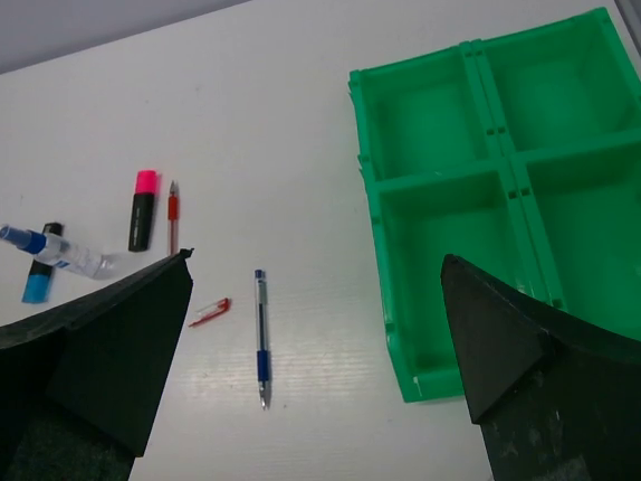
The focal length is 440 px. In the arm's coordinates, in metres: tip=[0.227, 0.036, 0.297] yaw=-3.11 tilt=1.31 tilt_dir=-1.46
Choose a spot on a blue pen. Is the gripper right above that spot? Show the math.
Blue pen: at (260, 285)
Spot straight below the gripper: (409, 349)
Error right in the picture ≈ -0.160 m
Error up in the picture ≈ 0.075 m
Picture right, in the arm's axes = (cos(yaw), sin(yaw)) = (cos(-3.11), sin(-3.11)) = (-1.000, -0.032)
Picture up, in the arm's axes = (-sin(yaw), cos(yaw)) = (0.032, -1.000)
Move = error right · picture right + error up · picture up = -0.160 · (-1.000, -0.032) + 0.075 · (0.032, -1.000) = (0.162, -0.070) m
New position = tip + move = (0.227, 0.036) + (0.162, -0.070) = (0.389, -0.034) m
Distance to move = √(0.162² + (-0.070)²) = 0.176 m
Lined up (within 0.02 m)? 0.176 ≥ 0.02, so no
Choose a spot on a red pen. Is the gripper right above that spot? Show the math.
Red pen: at (173, 211)
Spot straight below the gripper: (409, 349)
Error right in the picture ≈ -0.280 m
Error up in the picture ≈ 0.172 m
Picture right, in the arm's axes = (cos(yaw), sin(yaw)) = (cos(-3.11), sin(-3.11)) = (-1.000, -0.032)
Picture up, in the arm's axes = (-sin(yaw), cos(yaw)) = (0.032, -1.000)
Move = error right · picture right + error up · picture up = -0.280 · (-1.000, -0.032) + 0.172 · (0.032, -1.000) = (0.286, -0.163) m
New position = tip + move = (0.227, 0.036) + (0.286, -0.163) = (0.513, -0.127) m
Distance to move = √(0.286² + (-0.163)²) = 0.329 m
Lined up (within 0.02 m)? 0.329 ≥ 0.02, so no
